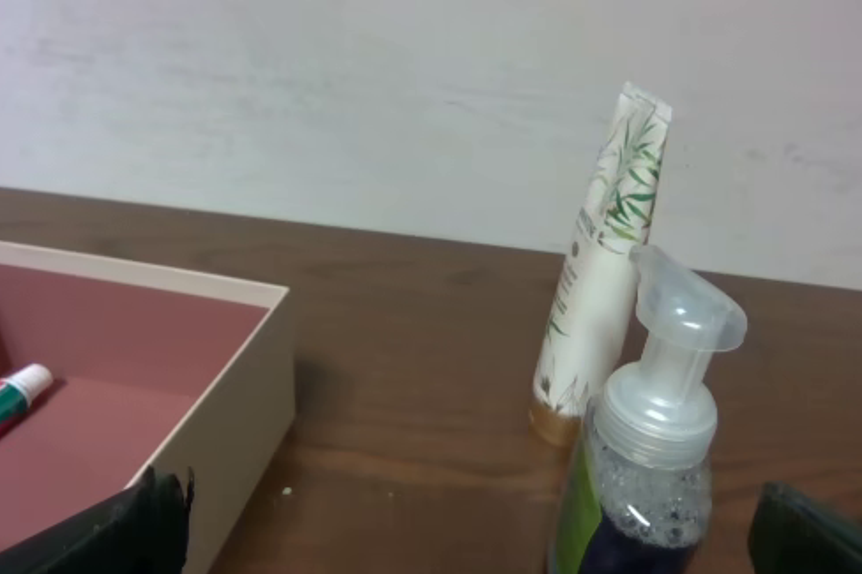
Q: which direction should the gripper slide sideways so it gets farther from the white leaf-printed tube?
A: left
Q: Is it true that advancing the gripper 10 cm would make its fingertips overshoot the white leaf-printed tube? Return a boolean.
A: False
